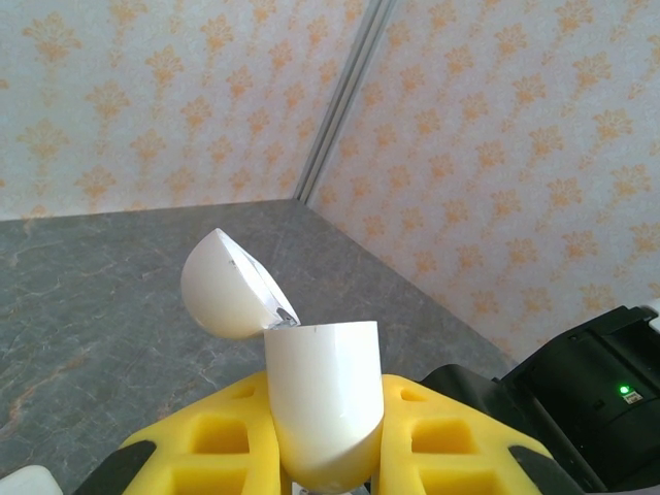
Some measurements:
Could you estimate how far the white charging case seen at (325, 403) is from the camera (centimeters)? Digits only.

6.5

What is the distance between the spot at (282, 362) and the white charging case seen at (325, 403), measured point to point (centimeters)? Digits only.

1.0

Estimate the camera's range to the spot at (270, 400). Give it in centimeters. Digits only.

7.1

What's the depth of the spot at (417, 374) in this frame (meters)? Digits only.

0.572

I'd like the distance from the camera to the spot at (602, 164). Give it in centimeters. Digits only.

64.8

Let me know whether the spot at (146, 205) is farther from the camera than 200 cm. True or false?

false

